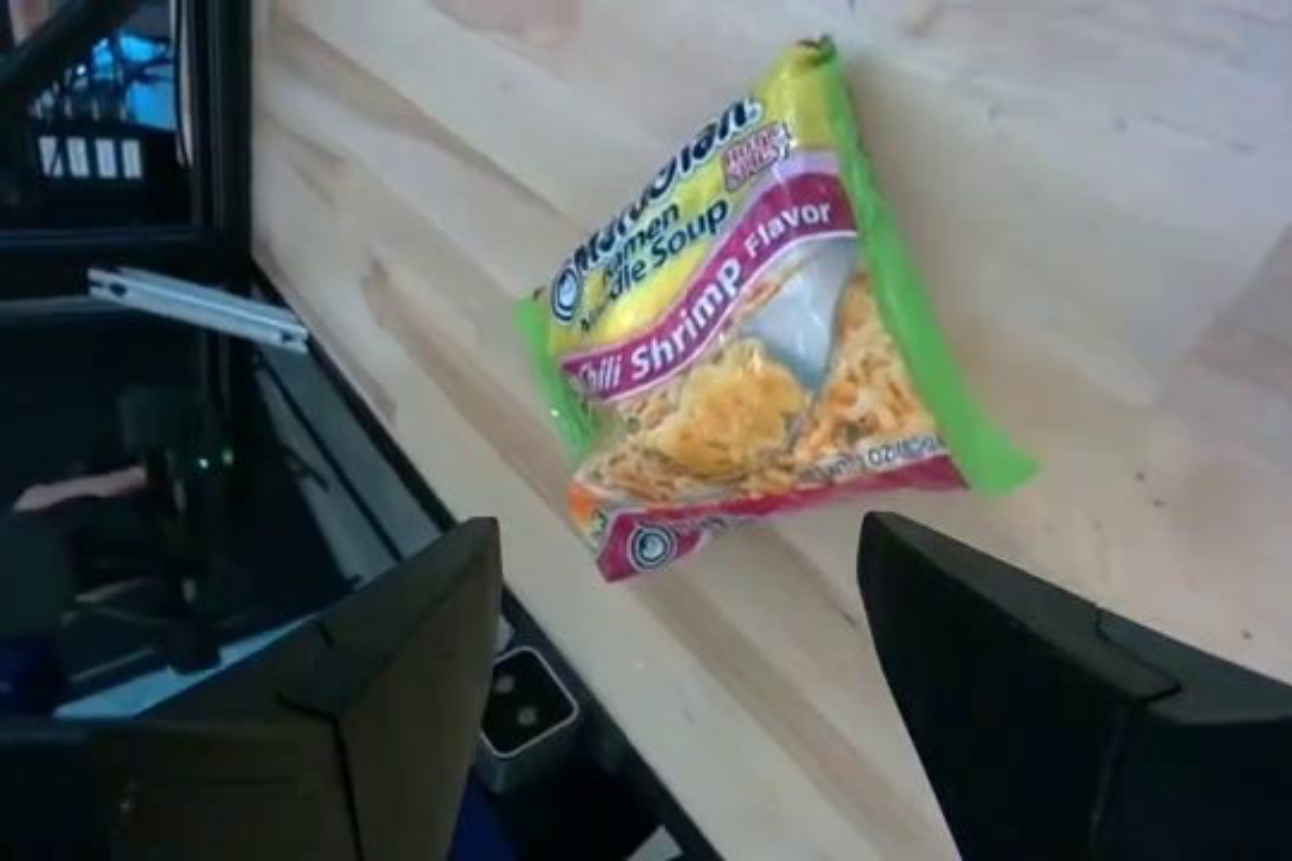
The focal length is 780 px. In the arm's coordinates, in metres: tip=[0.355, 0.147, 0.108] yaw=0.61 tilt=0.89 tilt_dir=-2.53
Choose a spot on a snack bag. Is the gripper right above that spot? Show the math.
Snack bag: pixel (747, 369)
Where the gripper would land: (1061, 398)
Gap right in the image ≈ -0.049 m
Gap up in the image ≈ 0.005 m
Image right, in the arm's axes = (cos(yaw), sin(yaw)) = (cos(0.61), sin(0.61)) = (0.820, 0.573)
Image up, in the arm's axes = (-sin(yaw), cos(yaw)) = (-0.573, 0.820)
Move = gap right * image right + gap up * image up = -0.049 * (0.820, 0.573) + 0.005 * (-0.573, 0.820) = (-0.043, -0.024) m
New position = tip + move = (0.355, 0.147) + (-0.043, -0.024) = (0.312, 0.123) m
Distance to move = sqrt((-0.043)^2 + (-0.024)^2) = 0.049 m
Lined up (within 0.02 m)? 0.049 >= 0.02, so no
